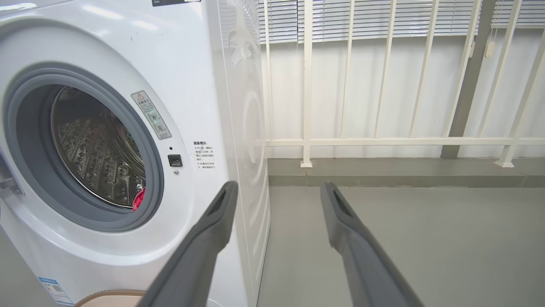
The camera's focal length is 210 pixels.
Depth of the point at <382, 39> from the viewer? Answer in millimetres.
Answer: 1139 mm
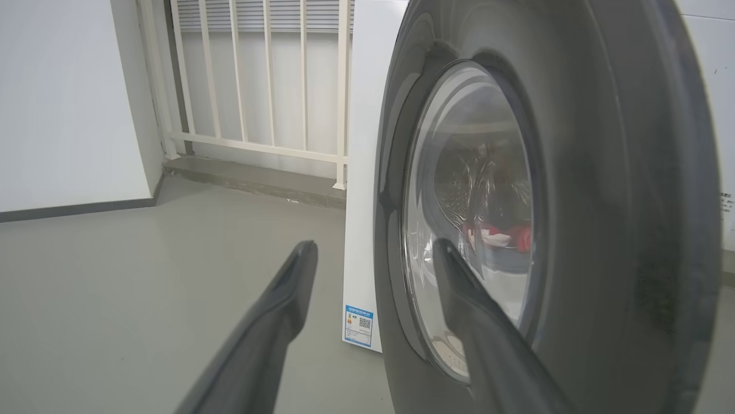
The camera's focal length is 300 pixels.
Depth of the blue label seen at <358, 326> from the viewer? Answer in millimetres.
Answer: 688 mm
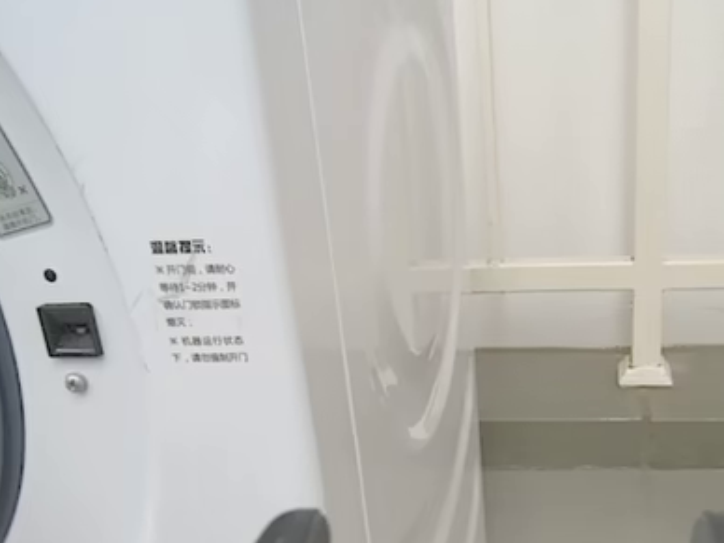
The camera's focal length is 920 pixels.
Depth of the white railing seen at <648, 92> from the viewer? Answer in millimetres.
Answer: 1197 mm
